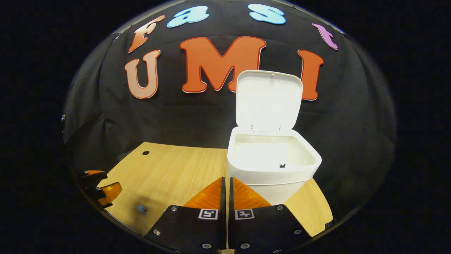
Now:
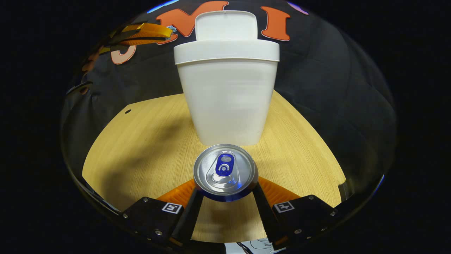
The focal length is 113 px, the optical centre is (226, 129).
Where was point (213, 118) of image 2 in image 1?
hidden
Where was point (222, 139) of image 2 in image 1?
hidden
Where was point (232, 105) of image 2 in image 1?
hidden
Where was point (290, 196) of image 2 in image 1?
on the gripper
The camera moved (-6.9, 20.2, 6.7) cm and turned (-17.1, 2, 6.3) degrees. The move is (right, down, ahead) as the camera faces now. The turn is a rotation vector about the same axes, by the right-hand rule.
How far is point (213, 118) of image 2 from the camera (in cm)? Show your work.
In image 1: hidden, so can't triangulate
Estimated depth ≈ 23.1 cm
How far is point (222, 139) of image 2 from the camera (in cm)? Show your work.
In image 1: hidden, so can't triangulate
Estimated depth ≈ 27.8 cm
